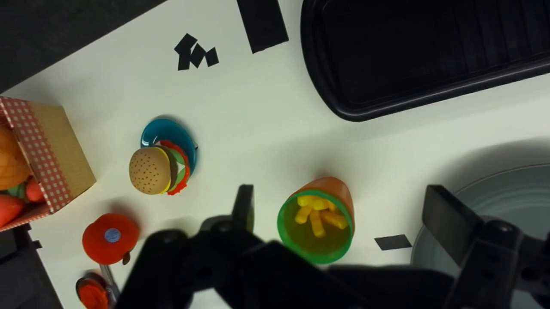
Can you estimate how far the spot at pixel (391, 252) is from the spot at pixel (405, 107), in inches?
roughly 7.3 in
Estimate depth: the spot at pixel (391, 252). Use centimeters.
roughly 39.4 cm
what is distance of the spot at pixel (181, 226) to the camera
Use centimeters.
roughly 50.6 cm
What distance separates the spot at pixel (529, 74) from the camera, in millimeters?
roughly 279 mm
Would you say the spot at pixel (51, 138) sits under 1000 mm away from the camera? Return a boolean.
true
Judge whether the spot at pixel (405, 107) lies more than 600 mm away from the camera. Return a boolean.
false
